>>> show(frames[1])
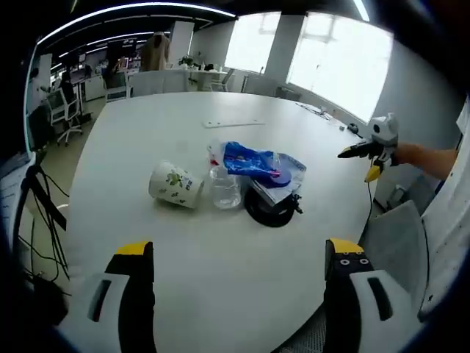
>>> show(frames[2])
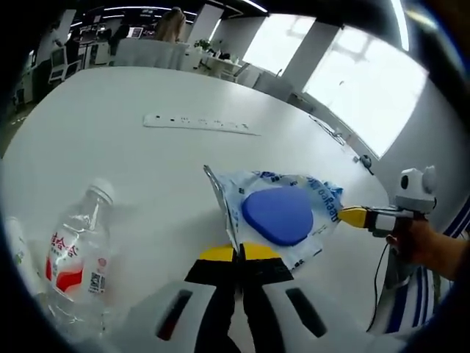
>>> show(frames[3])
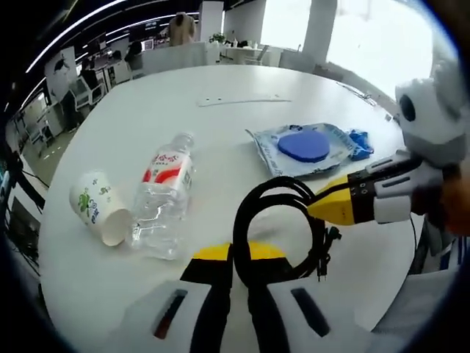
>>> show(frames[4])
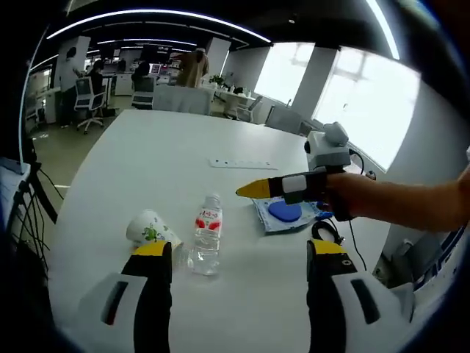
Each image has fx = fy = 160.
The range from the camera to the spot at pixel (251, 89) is 172.4 inches.
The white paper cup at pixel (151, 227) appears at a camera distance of 8.0 inches.
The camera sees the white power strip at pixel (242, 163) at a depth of 23.2 inches.
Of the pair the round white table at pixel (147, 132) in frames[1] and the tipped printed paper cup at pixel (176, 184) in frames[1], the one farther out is the round white table.
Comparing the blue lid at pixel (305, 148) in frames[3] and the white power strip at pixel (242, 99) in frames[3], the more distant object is the white power strip.
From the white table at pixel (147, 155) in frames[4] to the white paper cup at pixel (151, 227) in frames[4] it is 12.9 inches.
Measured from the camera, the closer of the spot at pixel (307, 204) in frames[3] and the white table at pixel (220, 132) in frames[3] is the spot at pixel (307, 204) in frames[3].
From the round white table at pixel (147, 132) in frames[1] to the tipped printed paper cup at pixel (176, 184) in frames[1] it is 12.7 inches.
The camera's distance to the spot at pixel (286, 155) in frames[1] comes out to 16.9 inches.
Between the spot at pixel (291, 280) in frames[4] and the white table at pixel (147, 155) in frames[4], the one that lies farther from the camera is the white table at pixel (147, 155) in frames[4].
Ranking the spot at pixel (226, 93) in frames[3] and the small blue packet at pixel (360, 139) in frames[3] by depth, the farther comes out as the spot at pixel (226, 93) in frames[3].
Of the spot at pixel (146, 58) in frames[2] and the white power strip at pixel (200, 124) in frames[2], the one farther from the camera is the spot at pixel (146, 58) in frames[2].
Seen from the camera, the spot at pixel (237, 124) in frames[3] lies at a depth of 12.4 inches.
